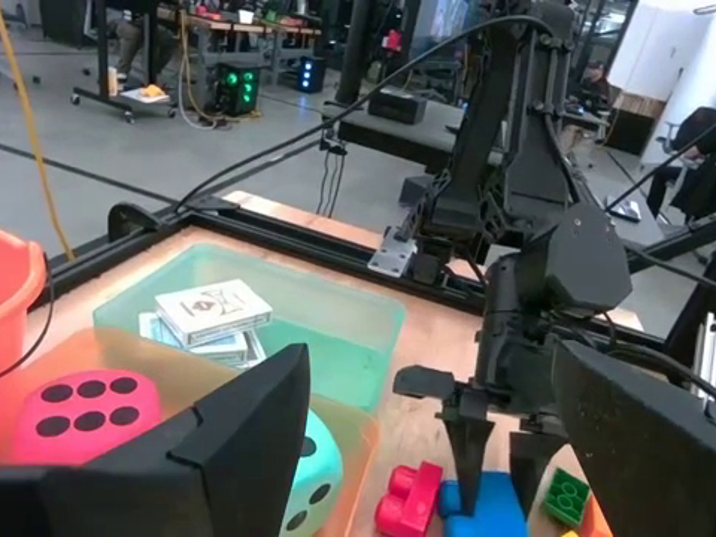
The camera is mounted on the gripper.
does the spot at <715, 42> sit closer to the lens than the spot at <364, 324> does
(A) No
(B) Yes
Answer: A
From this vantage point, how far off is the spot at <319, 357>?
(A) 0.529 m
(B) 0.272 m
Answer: A
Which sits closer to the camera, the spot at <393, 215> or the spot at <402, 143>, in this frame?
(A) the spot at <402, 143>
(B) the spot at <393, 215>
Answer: A
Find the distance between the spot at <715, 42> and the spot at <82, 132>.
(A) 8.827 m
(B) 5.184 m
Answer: B
